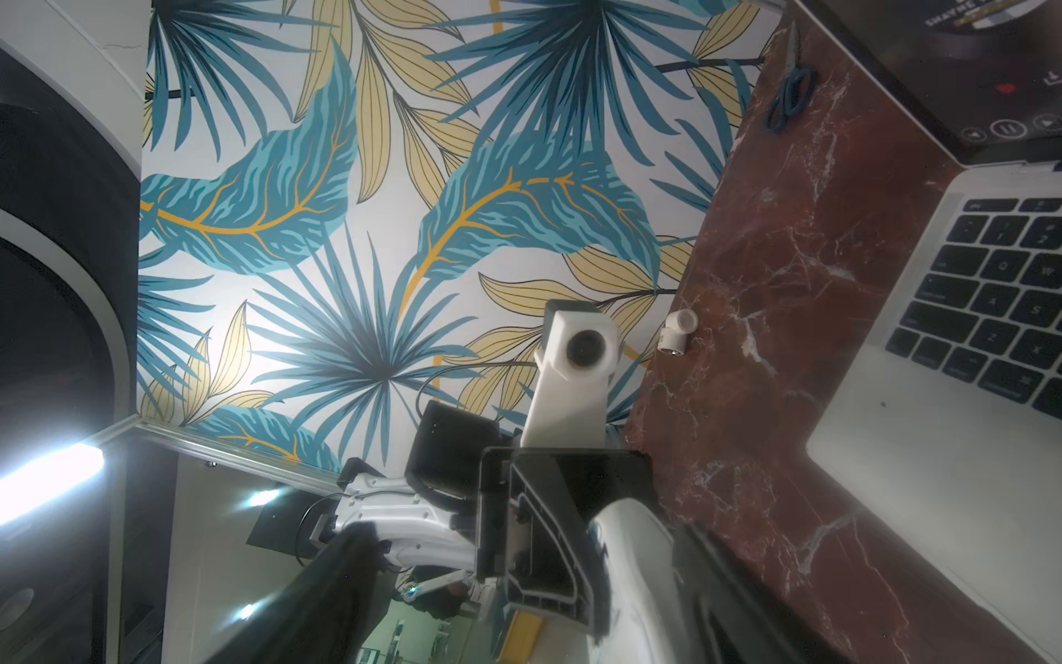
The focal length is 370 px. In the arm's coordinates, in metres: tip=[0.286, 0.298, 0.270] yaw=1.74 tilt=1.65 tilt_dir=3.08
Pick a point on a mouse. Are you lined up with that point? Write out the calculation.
Mouse: pixel (633, 574)
Where the gripper would land, going straight down: right of the picture
Error right in the picture ≈ -0.009 m
Error up in the picture ≈ 0.012 m
Picture right, in the arm's axes = (cos(yaw), sin(yaw)) = (cos(1.74), sin(1.74)) = (-0.168, 0.986)
Picture up, in the arm's axes = (-sin(yaw), cos(yaw)) = (-0.986, -0.168)
Move = error right × picture right + error up × picture up = -0.009 × (-0.168, 0.986) + 0.012 × (-0.986, -0.168) = (-0.010, -0.011) m
New position = tip + move = (0.286, 0.298) + (-0.010, -0.011) = (0.276, 0.287) m
Distance to move = √((-0.010)² + (-0.011)²) = 0.015 m
Lined up (within 0.02 m)? 0.015 < 0.02, so yes
